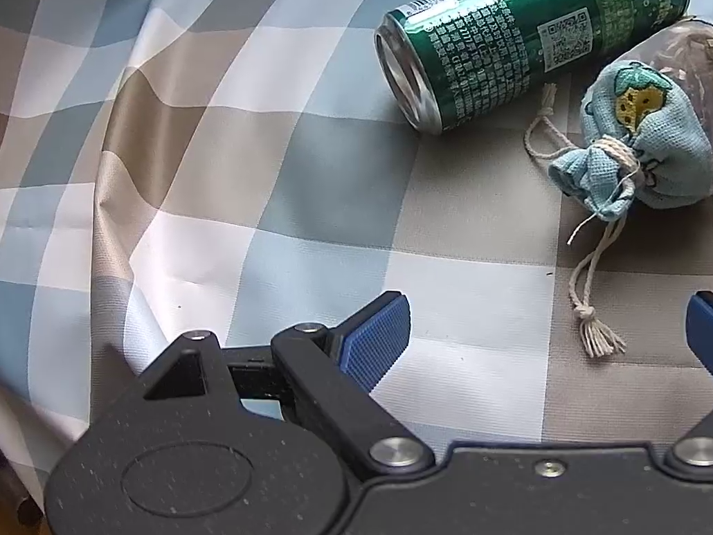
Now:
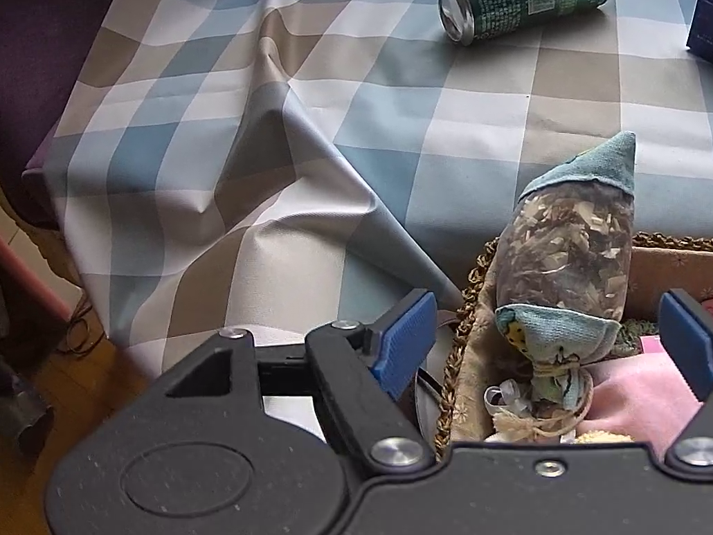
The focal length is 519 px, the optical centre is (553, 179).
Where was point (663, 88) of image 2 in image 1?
out of view
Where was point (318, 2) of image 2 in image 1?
[214, 29]
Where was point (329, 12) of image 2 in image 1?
[225, 51]
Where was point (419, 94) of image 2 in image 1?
[350, 262]
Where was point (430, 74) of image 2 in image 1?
[371, 206]
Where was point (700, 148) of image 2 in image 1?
out of view
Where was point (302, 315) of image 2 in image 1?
out of view
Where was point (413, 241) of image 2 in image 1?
out of view
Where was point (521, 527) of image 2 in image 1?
on the gripper
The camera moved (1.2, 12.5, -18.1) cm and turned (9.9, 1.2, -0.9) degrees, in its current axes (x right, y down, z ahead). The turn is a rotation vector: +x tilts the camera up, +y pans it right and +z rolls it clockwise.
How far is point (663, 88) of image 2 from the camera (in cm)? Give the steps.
In image 1: out of view, so can't triangulate
Depth by eye: about 38.0 cm
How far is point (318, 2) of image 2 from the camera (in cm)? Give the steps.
In image 1: (214, 29)
Lens distortion: too large to triangulate
Depth by eye: about 45.8 cm
